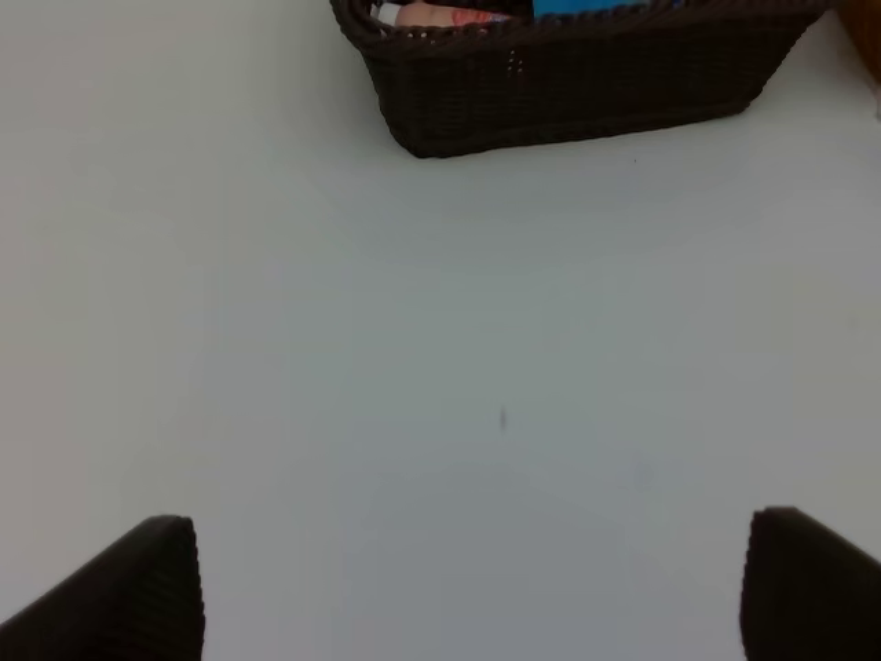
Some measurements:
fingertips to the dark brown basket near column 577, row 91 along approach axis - 282 mm
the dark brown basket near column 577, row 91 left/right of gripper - right
